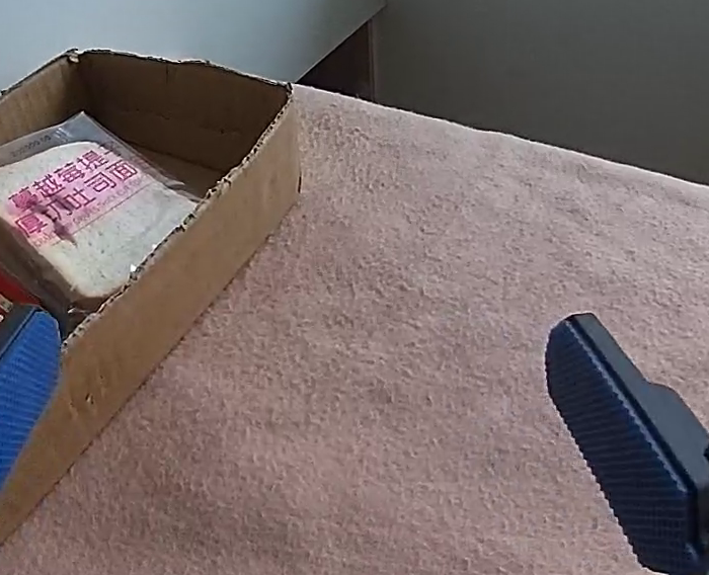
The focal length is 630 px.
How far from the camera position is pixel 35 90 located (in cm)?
32.1

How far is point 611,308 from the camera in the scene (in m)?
0.275

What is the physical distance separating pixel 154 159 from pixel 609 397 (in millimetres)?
325

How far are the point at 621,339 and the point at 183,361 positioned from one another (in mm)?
191

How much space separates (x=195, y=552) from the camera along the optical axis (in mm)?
204

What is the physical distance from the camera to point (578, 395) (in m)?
0.099

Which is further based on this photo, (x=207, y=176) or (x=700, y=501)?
(x=207, y=176)

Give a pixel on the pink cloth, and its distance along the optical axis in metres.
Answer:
(498, 362), 0.260 metres

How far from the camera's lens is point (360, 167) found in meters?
0.351

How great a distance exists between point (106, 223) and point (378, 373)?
128 mm

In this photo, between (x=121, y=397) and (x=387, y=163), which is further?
(x=387, y=163)

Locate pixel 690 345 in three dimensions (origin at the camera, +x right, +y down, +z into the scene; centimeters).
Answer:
(15.2, 3.4, 25.5)

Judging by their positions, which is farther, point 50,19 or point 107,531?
point 50,19

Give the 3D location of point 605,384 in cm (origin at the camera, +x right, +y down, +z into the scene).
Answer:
(3.8, 1.6, 9.0)

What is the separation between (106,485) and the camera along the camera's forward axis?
0.724 feet

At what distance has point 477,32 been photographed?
0.778 meters

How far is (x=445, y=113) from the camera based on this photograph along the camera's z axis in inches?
35.22

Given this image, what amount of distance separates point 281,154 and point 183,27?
273mm
